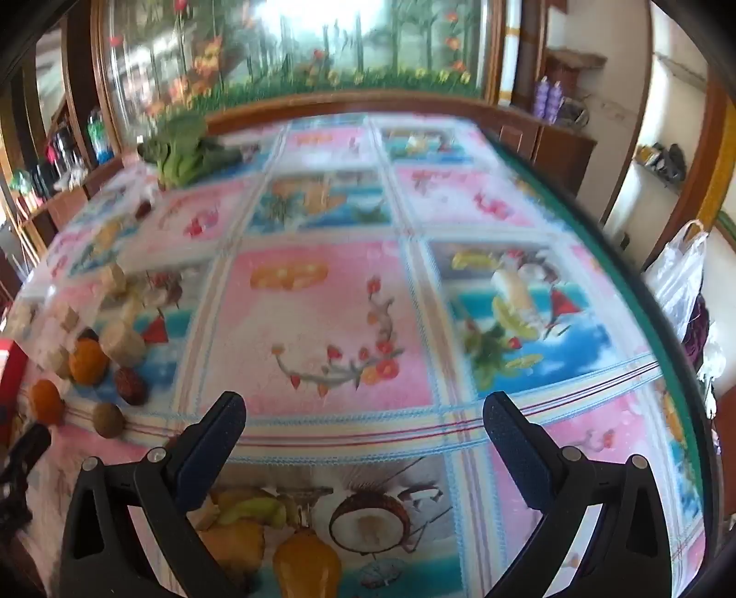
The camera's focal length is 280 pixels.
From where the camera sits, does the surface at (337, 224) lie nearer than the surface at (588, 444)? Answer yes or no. no
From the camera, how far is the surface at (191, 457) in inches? Around 2.4 in.
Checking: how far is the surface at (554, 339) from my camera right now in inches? I'd estimate 6.0 in.
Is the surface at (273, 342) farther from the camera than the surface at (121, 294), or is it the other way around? The surface at (121, 294), it's more distant.
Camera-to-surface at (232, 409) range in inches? Approximately 3.6 in.
